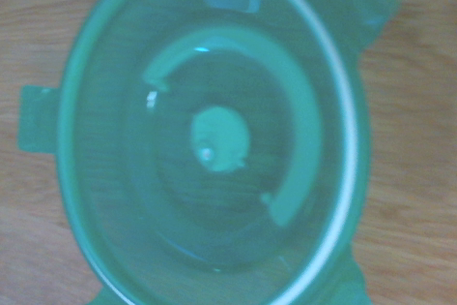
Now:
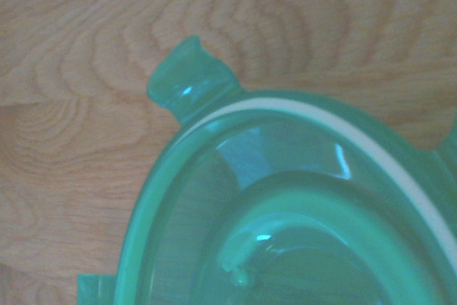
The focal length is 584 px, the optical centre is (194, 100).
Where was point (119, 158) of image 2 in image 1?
[53, 11]
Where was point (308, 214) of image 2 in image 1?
[210, 37]
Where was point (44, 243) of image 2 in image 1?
out of view
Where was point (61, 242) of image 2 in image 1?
out of view
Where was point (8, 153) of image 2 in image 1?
out of view
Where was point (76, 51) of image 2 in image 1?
out of view
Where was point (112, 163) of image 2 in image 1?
[46, 15]
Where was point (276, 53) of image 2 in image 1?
out of view
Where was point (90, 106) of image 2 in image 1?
out of view
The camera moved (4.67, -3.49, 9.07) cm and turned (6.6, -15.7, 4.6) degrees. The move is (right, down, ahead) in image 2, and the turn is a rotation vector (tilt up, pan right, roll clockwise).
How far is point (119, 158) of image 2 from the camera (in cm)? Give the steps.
In image 1: (53, 11)
Lens distortion: small
Without the rotation = (53, 11) rotated by (-6.6, 15.7, -4.6) degrees = (213, 86)
Shift in x = 213 − 119 = 94 px
Pixels from centre = 213 − 194 = 19 px
Depth = (focal length × move right − pixels from centre × move ahead) ÷ shift = (584 × 4.67 − 19 × 9.07) ÷ 94 = (2727.28 − 172.33) ÷ 94 = 2554.95 ÷ 94 = 27.2 cm
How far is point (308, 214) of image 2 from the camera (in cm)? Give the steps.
In image 1: (210, 37)
Lens distortion: small
Without the rotation = (210, 37) rotated by (-6.6, 15.7, -4.6) degrees = (372, 96)
Shift in y = 96 − 214 = -118 px
Pixels from centre = 96 − 100 = -4 px
Depth = (focal length × move down − pixels from centre × move ahead) ÷ shift = (584 × (-3.49) − (-4) × 9.07) ÷ (-118) = (-2038.16 − (-36.28)) ÷ (-118) = -2001.88 ÷ (-118) = 17.0 cm
